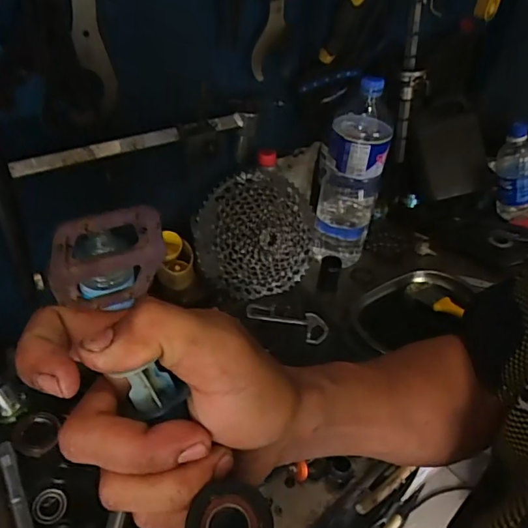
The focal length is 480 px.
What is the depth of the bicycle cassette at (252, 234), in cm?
73.5
